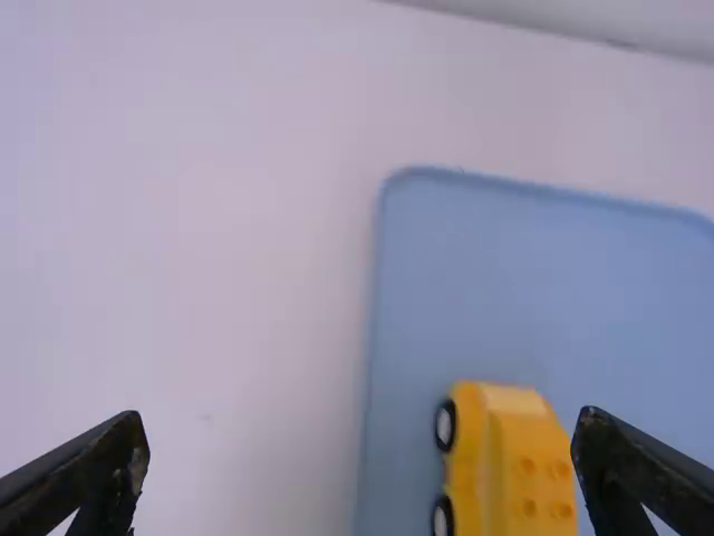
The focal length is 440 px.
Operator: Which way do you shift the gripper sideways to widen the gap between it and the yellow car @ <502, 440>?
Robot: left
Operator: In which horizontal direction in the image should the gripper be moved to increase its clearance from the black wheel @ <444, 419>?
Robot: left
